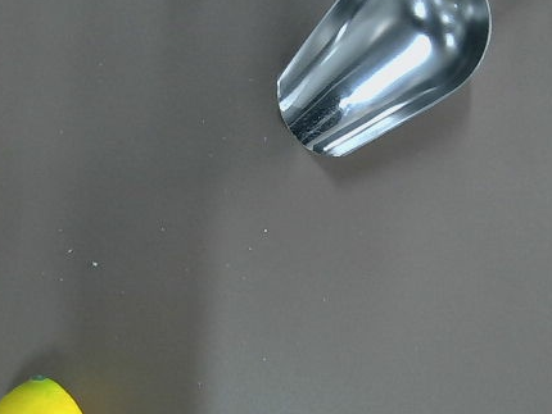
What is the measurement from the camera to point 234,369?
0.398 m

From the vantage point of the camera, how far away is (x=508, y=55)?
407mm

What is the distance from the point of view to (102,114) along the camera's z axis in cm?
41.2

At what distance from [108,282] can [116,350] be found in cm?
4.6

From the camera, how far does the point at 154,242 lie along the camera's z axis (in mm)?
405

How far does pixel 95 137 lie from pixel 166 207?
0.069 meters

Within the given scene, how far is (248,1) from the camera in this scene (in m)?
0.415

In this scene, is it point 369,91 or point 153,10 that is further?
point 153,10

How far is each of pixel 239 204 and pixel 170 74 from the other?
10.2 centimetres

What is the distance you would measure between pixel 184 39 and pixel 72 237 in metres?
0.157

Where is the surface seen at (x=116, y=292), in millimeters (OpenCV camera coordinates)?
(-108, 58, 403)

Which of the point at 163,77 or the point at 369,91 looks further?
the point at 163,77

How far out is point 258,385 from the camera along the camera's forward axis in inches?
15.62

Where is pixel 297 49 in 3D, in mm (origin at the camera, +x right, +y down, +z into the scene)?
(15, -110, 412)

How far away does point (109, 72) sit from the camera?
0.414 metres

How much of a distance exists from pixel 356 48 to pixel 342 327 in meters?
0.186

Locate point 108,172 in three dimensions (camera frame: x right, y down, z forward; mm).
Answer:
(-114, -24, 409)

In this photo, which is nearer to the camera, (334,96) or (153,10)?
(334,96)

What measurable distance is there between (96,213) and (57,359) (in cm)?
10.1

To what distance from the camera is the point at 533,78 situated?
1.331ft

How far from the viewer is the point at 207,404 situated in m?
0.397
